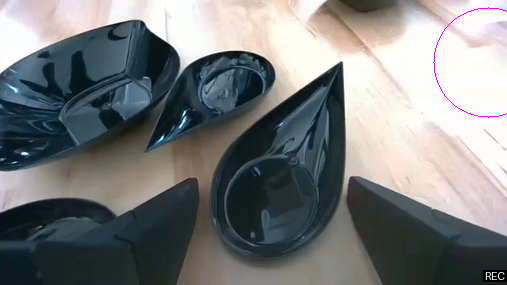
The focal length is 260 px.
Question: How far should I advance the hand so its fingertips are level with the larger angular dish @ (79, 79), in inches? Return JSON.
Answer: {"estimate_in": 1.6}

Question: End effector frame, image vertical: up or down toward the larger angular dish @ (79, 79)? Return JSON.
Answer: {"estimate": "up"}

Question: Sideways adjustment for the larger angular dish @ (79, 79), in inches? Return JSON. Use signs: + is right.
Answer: {"right_in": -4.0}

